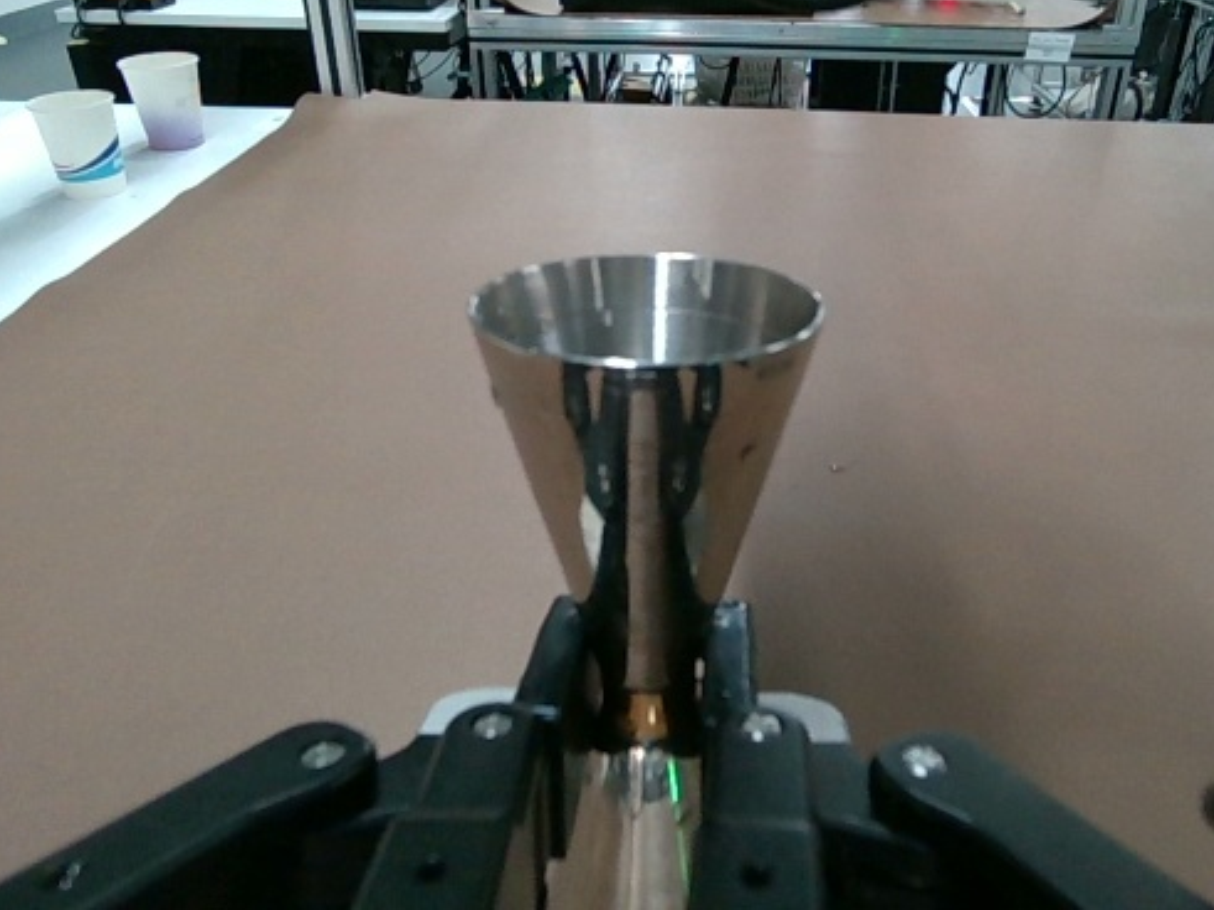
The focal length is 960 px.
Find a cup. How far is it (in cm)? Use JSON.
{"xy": [166, 92], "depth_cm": 97.3}
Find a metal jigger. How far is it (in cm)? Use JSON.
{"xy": [644, 372], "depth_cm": 10.5}
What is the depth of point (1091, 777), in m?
0.346
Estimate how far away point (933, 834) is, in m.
0.101
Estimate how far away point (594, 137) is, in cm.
103.0
